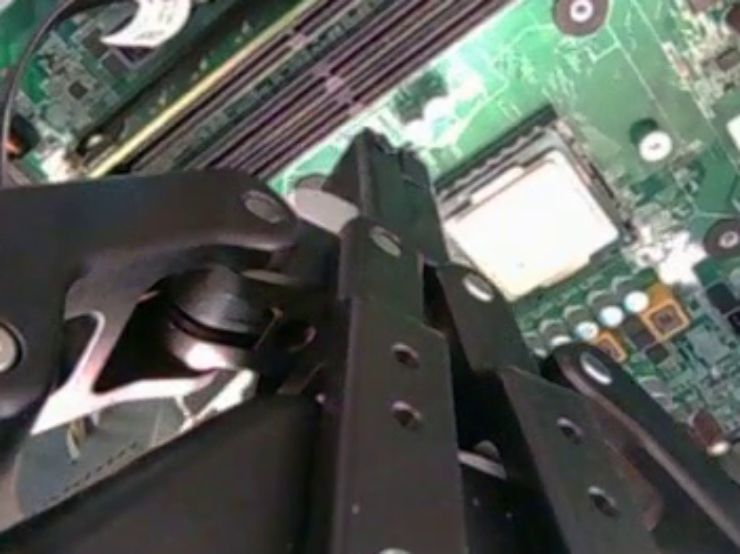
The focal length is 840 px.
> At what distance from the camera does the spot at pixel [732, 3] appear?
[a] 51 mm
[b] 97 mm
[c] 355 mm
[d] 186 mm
d
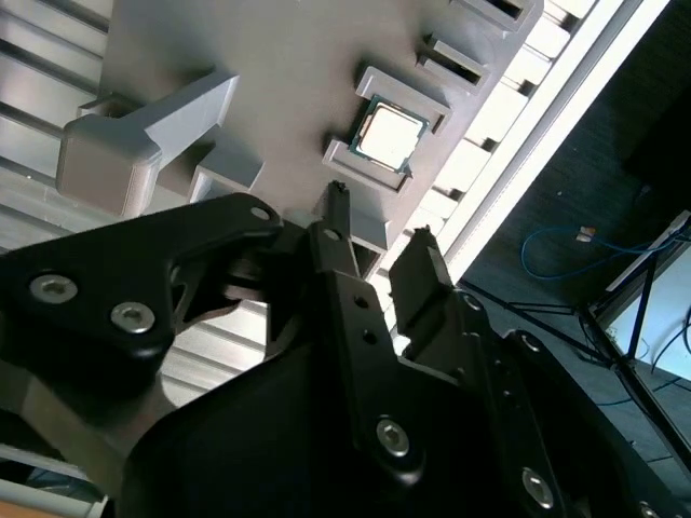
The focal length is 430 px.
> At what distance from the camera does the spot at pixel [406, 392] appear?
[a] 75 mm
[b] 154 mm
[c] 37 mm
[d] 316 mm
a
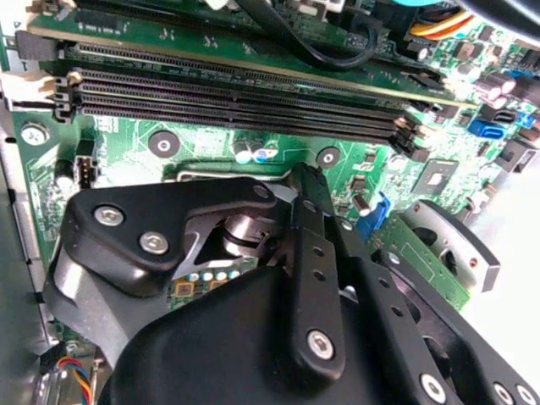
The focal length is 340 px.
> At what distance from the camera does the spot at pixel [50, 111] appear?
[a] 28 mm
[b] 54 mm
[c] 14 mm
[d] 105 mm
d
